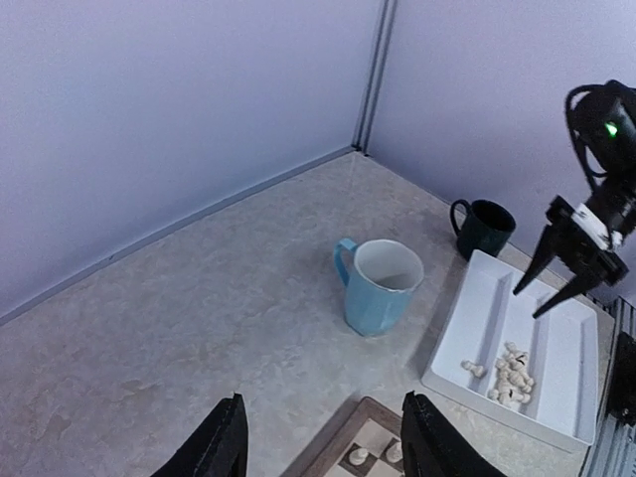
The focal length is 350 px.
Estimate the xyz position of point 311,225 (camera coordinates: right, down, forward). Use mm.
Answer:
(-13, -24, 604)

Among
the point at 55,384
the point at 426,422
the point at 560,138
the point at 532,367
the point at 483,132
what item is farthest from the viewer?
the point at 483,132

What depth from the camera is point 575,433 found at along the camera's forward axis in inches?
13.47

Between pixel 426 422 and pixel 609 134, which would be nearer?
pixel 426 422

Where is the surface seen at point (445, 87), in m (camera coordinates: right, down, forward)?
(0.272, -0.325, 0.675)

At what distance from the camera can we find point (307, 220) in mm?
612

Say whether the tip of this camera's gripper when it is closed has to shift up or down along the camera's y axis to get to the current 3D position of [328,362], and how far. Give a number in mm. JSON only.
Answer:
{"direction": "down", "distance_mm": 101}

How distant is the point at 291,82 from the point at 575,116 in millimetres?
499

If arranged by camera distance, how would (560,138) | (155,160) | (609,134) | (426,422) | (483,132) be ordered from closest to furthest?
(426,422) < (609,134) < (155,160) < (560,138) < (483,132)

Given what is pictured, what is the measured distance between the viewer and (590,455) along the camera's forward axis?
0.319 meters

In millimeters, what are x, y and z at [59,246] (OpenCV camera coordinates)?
(-385, 12, 422)

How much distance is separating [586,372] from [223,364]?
53.8 centimetres

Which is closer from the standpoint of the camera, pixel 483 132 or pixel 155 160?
pixel 155 160

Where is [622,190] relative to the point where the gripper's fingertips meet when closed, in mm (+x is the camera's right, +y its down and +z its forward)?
(273, -95, 138)

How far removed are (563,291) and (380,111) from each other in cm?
66.0

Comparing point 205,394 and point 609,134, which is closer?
point 609,134

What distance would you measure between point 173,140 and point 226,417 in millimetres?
500

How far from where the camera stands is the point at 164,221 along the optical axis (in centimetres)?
56.6

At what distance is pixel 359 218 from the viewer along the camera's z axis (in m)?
0.637

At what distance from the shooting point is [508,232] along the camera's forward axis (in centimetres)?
52.9

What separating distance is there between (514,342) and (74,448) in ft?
1.966

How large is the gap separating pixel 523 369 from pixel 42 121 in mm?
711

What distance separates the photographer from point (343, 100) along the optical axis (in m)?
0.755

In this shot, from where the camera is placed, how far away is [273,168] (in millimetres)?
712

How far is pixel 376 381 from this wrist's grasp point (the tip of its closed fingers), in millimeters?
337

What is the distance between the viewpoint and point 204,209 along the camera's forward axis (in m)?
0.615

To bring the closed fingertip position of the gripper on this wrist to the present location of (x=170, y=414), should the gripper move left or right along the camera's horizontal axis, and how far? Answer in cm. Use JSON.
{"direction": "left", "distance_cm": 16.6}
